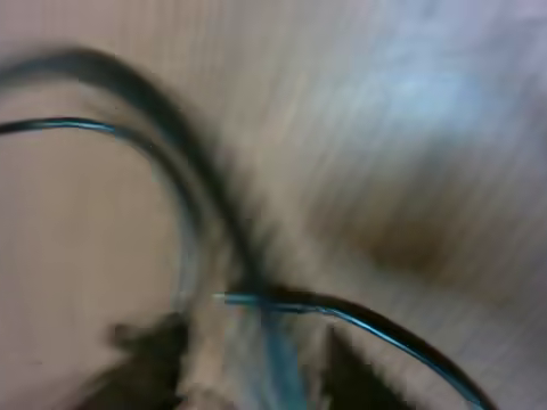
Q: distance between point (465,79) and point (202,212)?
a: 16.4 cm b: 11.3 cm
b
what depth is point (398,286) at
a: 12.5 cm b: 8.1 cm
a
what is distance of point (190,79) to the camera
a: 14.6 cm b: 4.1 cm c: 2.2 cm d: 7.8 cm
a
